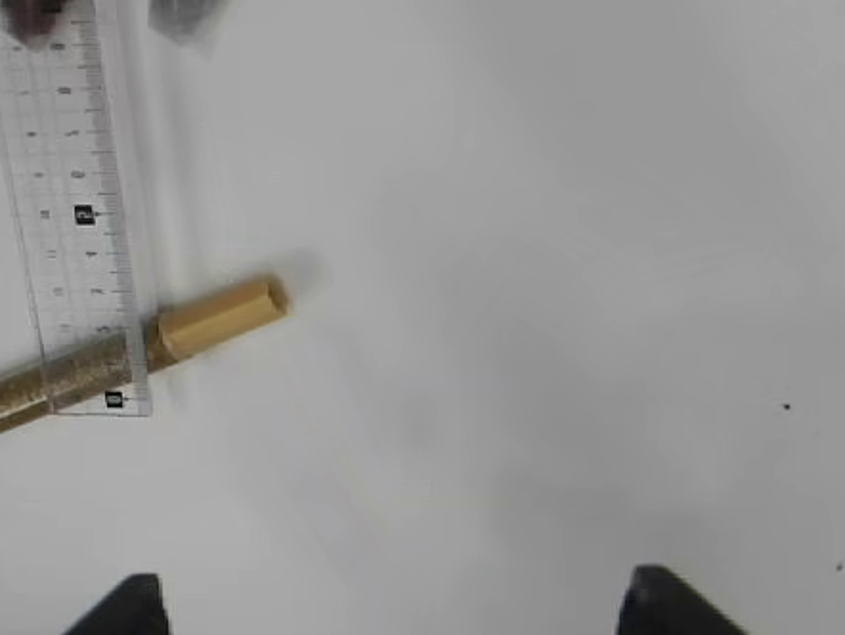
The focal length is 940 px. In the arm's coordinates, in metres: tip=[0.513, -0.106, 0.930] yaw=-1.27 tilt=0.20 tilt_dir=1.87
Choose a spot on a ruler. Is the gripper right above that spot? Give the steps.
Ruler: at (58, 87)
Where the gripper would land: (482, 282)
Gap right in the picture ≈ -0.105 m
Gap up in the picture ≈ 0.047 m
Picture right, in the arm's axes = (cos(yaw), sin(yaw)) = (cos(-1.27), sin(-1.27)) = (0.296, -0.955)
Picture up, in the arm's axes = (-sin(yaw), cos(yaw)) = (0.955, 0.296)
Move = gap right * picture right + gap up * picture up = -0.105 * (0.296, -0.955) + 0.047 * (0.955, 0.296) = (0.014, 0.114) m
New position = tip + move = (0.513, -0.106) + (0.014, 0.114) = (0.527, 0.008) m
Length of the move = sqrt(0.014^2 + 0.114^2) = 0.115 m
Lined up (within 0.02 m)? 0.115 >= 0.02, so no
